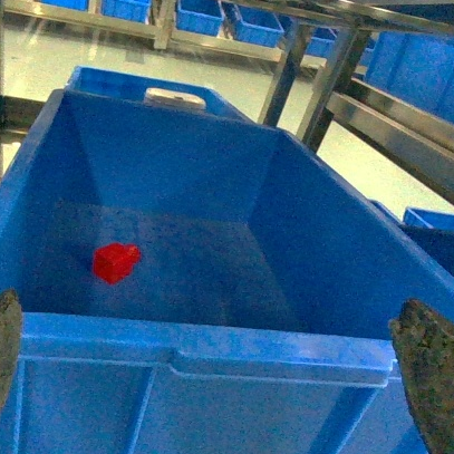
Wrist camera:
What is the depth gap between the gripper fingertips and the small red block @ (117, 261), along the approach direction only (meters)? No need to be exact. About 0.34 meters along the axis.
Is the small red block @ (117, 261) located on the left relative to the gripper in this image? Yes.
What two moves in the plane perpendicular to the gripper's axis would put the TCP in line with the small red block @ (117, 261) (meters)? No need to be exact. Move the gripper 0.07 meters left and 0.25 meters down.
